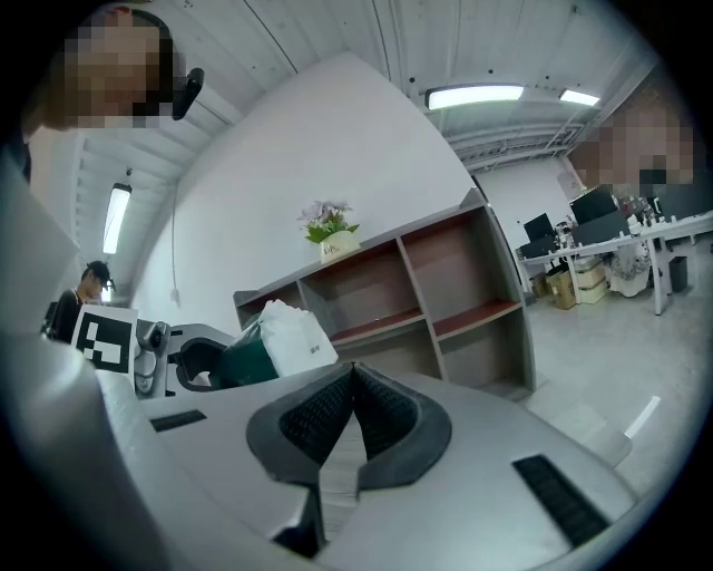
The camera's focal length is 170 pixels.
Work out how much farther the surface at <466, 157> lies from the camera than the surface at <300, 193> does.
170.8 cm
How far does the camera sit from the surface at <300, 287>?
49.0 cm
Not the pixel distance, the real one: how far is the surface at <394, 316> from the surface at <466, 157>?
355.5 cm
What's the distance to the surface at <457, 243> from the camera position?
48.5 cm
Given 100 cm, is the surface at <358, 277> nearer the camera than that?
yes
